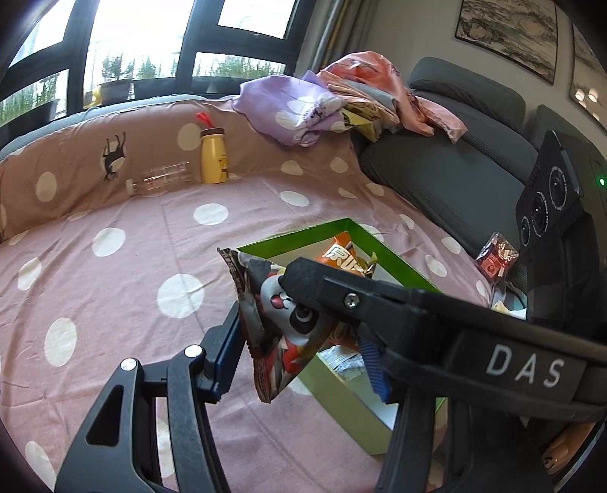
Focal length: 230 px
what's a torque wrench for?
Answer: It tightens a bolt or nut to a set torque.
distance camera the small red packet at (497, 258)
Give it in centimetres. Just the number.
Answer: 48.1
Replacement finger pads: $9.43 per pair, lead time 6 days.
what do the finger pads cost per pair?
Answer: $9.43 per pair
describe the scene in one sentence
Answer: A black gripper holds a snack packet over an open green box on a pink polka-dot cover, with a yellow bottle, a clear bottle, piled fabric and a dark sofa behind.
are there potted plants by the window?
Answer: Yes, there are potted plants along the window.
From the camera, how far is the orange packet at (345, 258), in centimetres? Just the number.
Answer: 13.7
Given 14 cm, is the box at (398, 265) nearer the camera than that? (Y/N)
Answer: N
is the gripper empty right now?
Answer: No, it's holding a snack packet.
